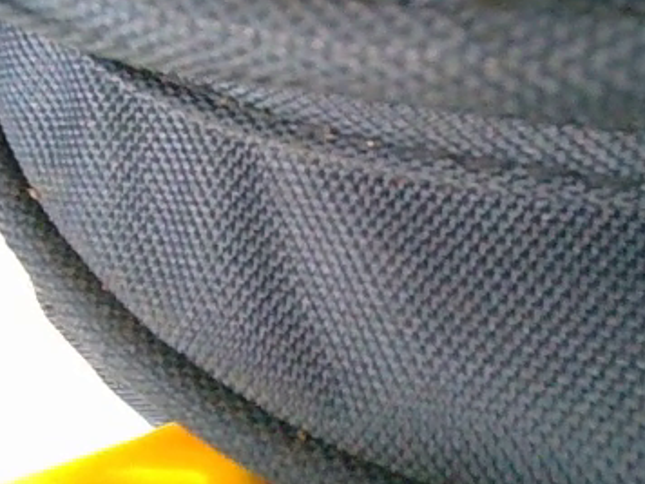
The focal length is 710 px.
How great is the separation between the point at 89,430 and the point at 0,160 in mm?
147

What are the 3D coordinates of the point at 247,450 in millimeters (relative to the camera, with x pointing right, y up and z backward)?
(-7, -19, -69)

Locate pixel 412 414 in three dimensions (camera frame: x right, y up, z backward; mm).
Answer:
(8, -16, -66)

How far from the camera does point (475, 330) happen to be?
0.063 meters

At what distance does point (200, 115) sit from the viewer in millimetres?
67

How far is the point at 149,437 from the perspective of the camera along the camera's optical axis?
0.081 m

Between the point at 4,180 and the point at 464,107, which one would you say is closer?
the point at 464,107

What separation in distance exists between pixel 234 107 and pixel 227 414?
0.030 metres

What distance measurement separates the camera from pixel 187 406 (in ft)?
0.243

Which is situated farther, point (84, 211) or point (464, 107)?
point (84, 211)

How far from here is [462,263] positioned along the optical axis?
6.2 centimetres

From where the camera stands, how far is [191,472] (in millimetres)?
74

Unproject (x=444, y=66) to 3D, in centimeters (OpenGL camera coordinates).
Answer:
(1.0, 1.4, -5.4)

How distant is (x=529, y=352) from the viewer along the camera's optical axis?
61mm

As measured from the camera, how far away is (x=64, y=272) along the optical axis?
7.9 centimetres

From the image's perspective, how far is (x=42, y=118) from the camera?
0.078 m

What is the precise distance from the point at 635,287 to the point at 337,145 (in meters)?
0.027

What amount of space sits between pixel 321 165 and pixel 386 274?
1.1cm
